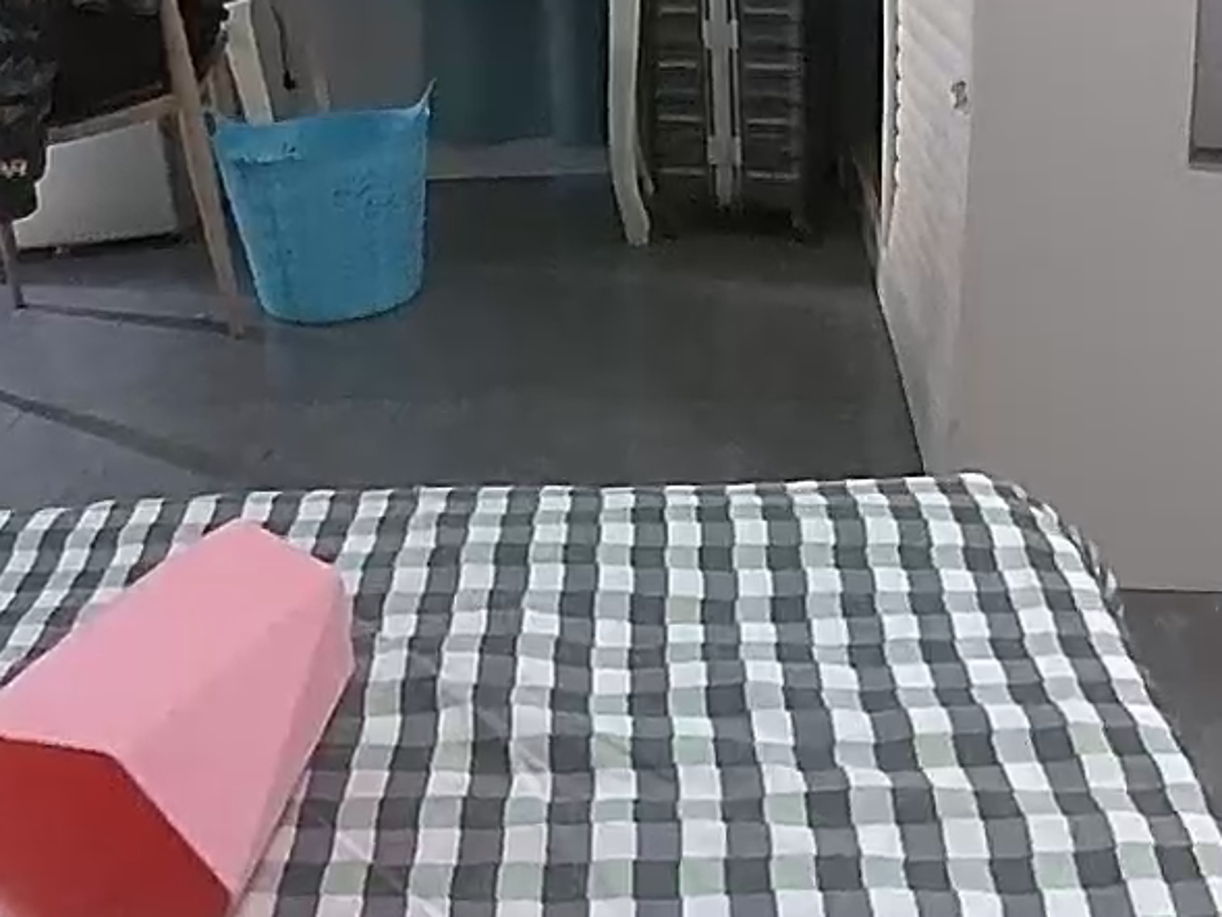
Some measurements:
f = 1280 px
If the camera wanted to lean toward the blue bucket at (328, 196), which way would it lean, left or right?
left
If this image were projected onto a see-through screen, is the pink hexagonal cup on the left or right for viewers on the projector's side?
left
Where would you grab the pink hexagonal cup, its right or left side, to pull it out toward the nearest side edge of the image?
left
